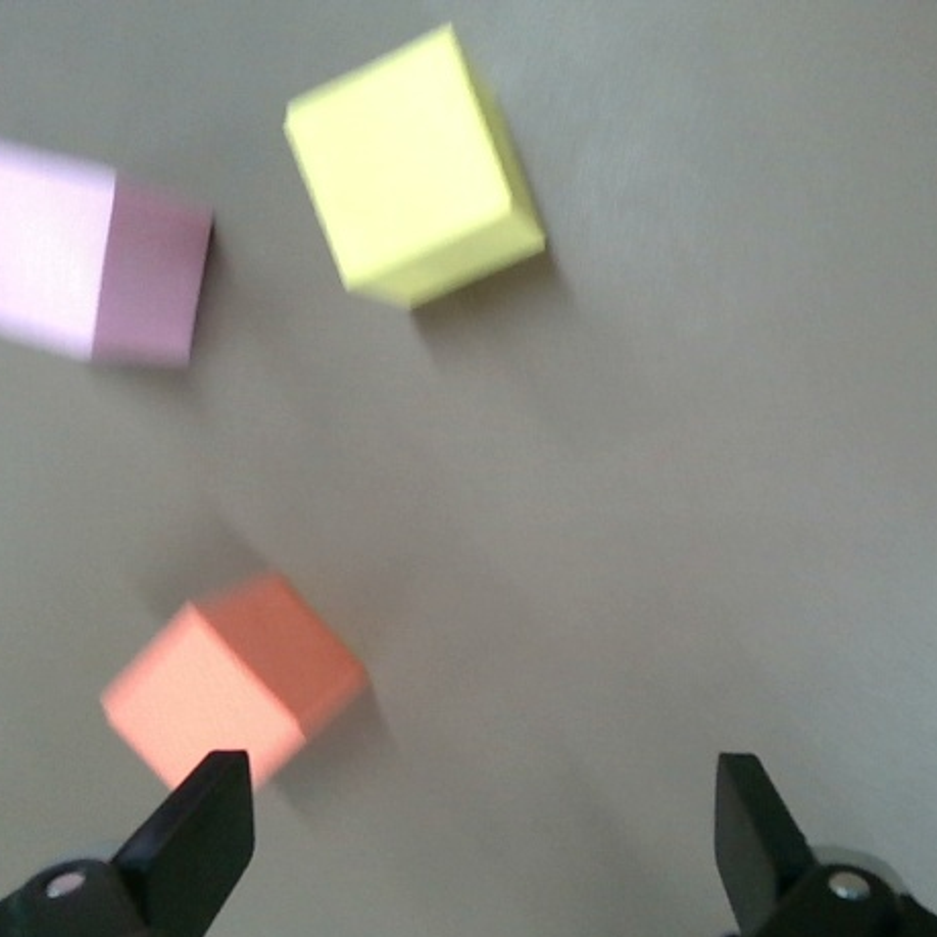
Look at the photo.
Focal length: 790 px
### camera frame: the location of the orange block at (231, 684) relative to the pink block at (78, 252), as left/right, up/down, forward/back distances?
a. right 54 mm, up 158 mm, forward 5 mm
b. left 54 mm, up 158 mm, forward 5 mm
c. right 54 mm, down 158 mm, forward 5 mm
d. left 54 mm, down 158 mm, forward 5 mm
c

### If the goal is clearance from the yellow block at (415, 164), is the correct sideways move for the gripper right or left?
a. left
b. right
b

### For moving the orange block at (231, 684) to the yellow block at (415, 164), state the direction in the image: up or down.
a. down
b. up
b

